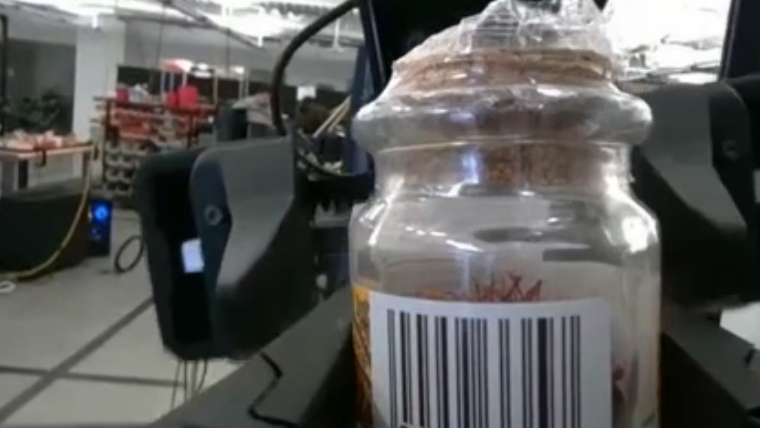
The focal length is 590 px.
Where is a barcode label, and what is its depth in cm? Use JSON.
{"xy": [492, 372], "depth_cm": 6.9}
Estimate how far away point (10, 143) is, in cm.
493.4
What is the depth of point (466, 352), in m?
0.069
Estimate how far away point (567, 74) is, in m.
0.077
